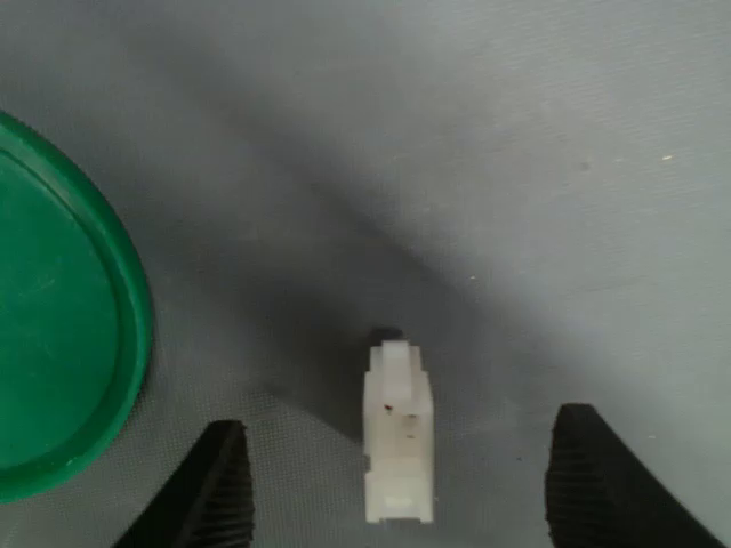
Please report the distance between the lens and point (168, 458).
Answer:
6.0 inches
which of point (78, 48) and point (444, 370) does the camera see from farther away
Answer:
Point (444, 370)
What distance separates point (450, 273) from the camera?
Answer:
5.4 inches
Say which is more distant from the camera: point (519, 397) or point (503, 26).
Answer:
Point (519, 397)
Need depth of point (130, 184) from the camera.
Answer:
5.1 inches
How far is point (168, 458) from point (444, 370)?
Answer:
2.5 inches
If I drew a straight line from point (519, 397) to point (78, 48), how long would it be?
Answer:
4.2 inches
